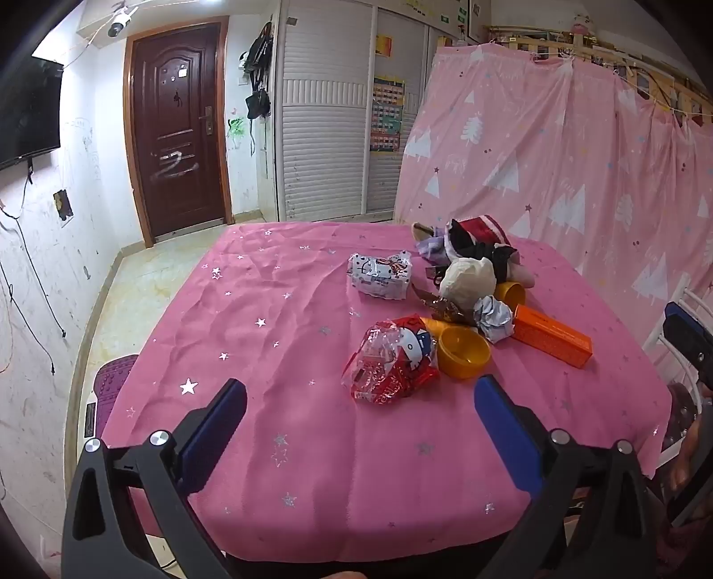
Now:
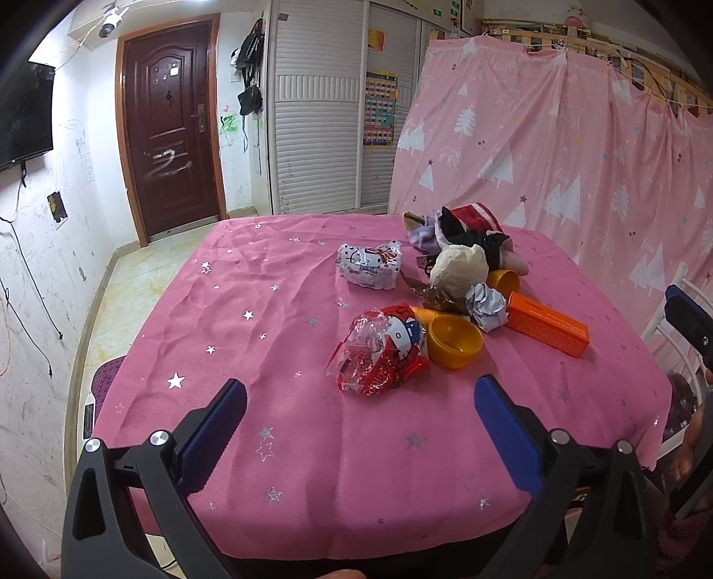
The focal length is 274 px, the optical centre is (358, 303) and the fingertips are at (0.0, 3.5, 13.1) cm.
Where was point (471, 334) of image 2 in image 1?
[479, 345]
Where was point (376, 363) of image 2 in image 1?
[388, 373]
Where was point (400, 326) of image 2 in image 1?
[412, 337]
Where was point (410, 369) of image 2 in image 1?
[421, 379]
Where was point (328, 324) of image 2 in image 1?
[340, 333]
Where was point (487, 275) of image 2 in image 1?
[495, 288]
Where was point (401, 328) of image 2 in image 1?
[413, 340]
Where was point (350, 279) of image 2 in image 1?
[361, 289]
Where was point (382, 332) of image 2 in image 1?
[394, 343]
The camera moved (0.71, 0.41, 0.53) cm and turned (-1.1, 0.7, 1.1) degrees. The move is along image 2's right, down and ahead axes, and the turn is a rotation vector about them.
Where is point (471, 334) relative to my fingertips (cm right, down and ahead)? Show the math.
Match in image 1: (479, 345)
Lens distortion: small
Without the rotation = (479, 345) rotated by (1.1, -0.7, -1.1) degrees = (475, 337)
Disparity in x = 475 − 471 = 4 px, too small to triangulate
Depth ≈ 19.4 cm
Right of the camera ≈ 8.5 cm
Down from the camera ≈ 2.3 cm
Offset = (right, down, depth) − fingertips = (8.5, 2.3, 19.4) − (0.0, 3.5, 13.1) = (8.5, -1.2, 6.3) cm
Would closing now pinch that exact spot? no
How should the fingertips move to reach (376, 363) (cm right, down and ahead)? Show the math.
Match in image 1: (388, 373)
Lens distortion: too large to triangulate
Depth ≈ 16.4 cm
Right of the camera = (x − centre x) × depth / focal length = (376 − 358) × 16.4 / 274 = 1.1 cm
Down from the camera = (y − centre y) × depth / focal length = (363 − 303) × 16.4 / 274 = 3.6 cm
Offset = (right, down, depth) − fingertips = (1.1, 3.6, 16.4) − (0.0, 3.5, 13.1) = (1.1, 0.1, 3.3) cm
Would closing now pinch that exact spot? no
